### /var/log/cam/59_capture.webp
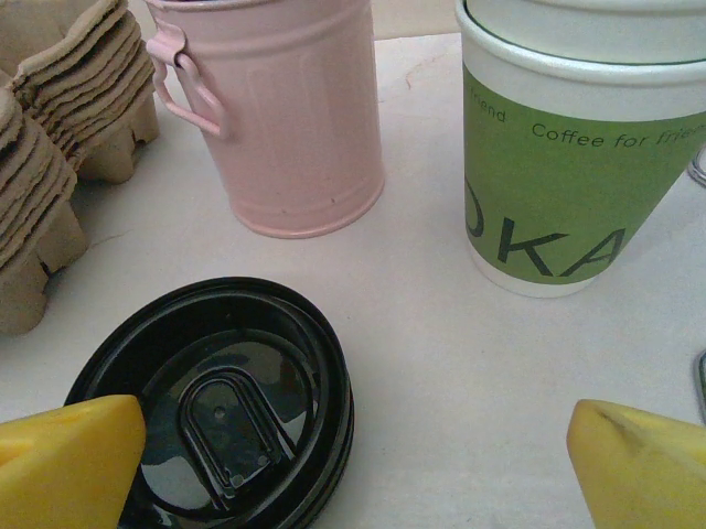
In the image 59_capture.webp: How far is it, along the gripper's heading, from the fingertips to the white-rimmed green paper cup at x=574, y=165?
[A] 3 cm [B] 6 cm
B
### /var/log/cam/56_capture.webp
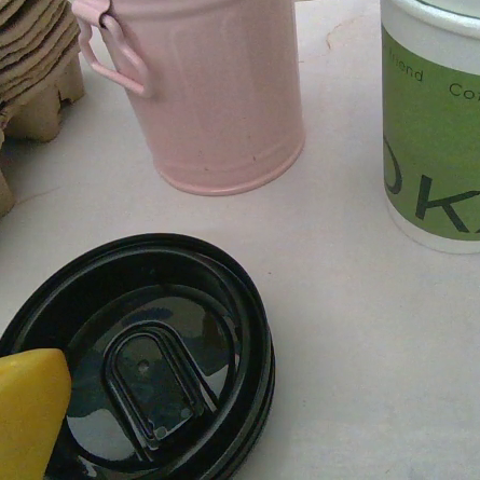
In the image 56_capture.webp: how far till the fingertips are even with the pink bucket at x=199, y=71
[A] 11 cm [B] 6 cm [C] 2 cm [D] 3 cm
A
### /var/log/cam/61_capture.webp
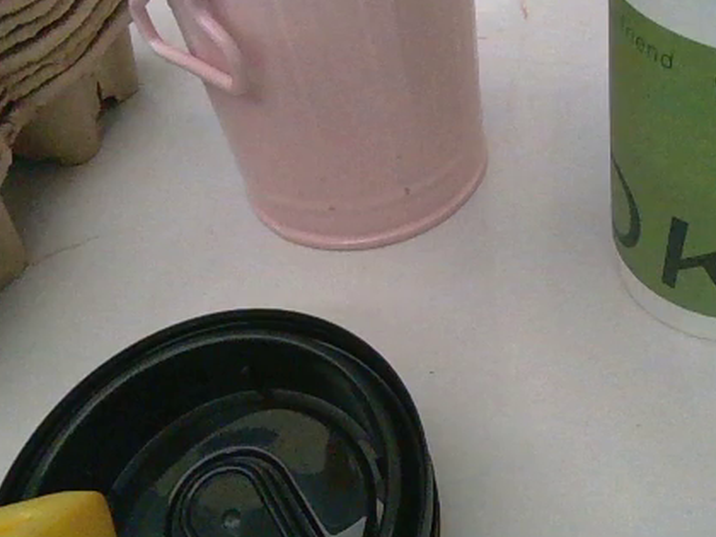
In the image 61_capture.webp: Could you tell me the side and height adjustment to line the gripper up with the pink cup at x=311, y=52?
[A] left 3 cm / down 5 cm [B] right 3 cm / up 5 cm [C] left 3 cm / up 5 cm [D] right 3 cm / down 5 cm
C
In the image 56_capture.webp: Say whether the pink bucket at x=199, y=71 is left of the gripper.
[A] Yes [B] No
A
